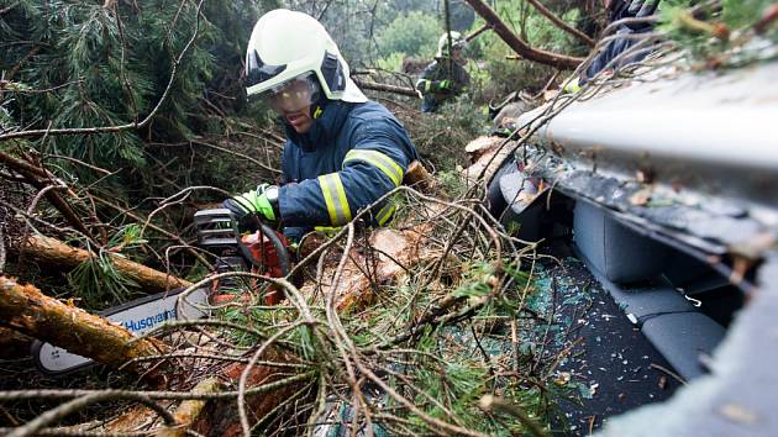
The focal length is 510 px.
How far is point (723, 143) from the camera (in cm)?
43.1
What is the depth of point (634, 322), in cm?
86.2
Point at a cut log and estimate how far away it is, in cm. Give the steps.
Pixel: (80, 256)
Endpoints: (26, 245), (189, 285)
Size in the image = √((189 − 26)² + (285 − 245)²) = 168 px
Real size ≈ 38.5 cm
Distance from the camera = focal length × real size ÷ size in the image = 510 × 38.5 ÷ 168 = 116.9 cm
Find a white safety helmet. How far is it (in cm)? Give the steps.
Pixel: (295, 62)
Endpoints: (251, 36), (363, 101)
Size in the image = √((363 − 251)² + (101 − 36)²) = 129 px
Real size ≈ 36.9 cm
Distance from the camera = focal length × real size ÷ size in the image = 510 × 36.9 ÷ 129 = 145.9 cm
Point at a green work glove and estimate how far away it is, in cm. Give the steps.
Pixel: (255, 206)
Endpoints: (230, 211), (277, 201)
Size in the image = √((277 − 230)² + (211 − 201)²) = 48 px
Real size ≈ 12.7 cm
Distance from the camera = focal length × real size ÷ size in the image = 510 × 12.7 ÷ 48 = 134.9 cm
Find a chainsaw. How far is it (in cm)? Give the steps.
Pixel: (200, 300)
Endpoints: (40, 369), (282, 236)
Size in the image = √((282 − 40)² + (369 − 236)²) = 276 px
Real size ≈ 65.3 cm
Distance from the camera = focal length × real size ÷ size in the image = 510 × 65.3 ÷ 276 = 120.7 cm
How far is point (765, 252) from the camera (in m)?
0.407
